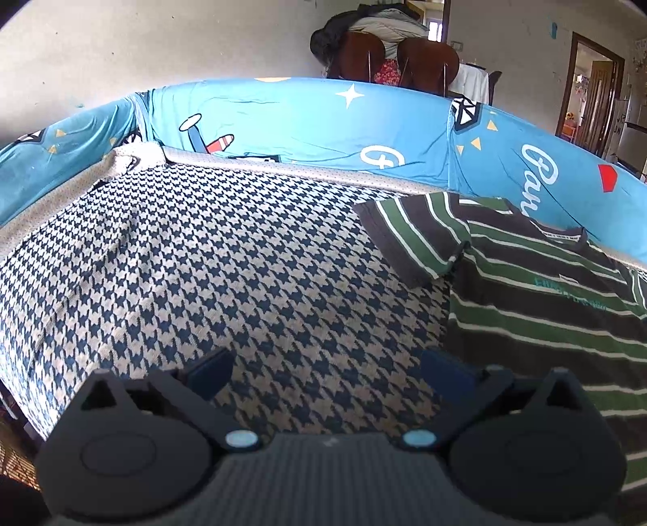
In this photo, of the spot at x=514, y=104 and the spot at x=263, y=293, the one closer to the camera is the spot at x=263, y=293.
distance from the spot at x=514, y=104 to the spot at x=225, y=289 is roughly 439 centimeters
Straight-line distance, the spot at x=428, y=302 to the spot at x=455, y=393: 21 centimeters.
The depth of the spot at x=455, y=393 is 11 centimeters.
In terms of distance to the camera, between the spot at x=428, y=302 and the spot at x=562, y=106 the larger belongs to the spot at x=562, y=106.
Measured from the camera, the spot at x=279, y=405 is 21 centimeters away.
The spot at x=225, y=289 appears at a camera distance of 30 centimeters.
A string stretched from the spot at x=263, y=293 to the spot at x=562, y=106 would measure 466 centimeters.
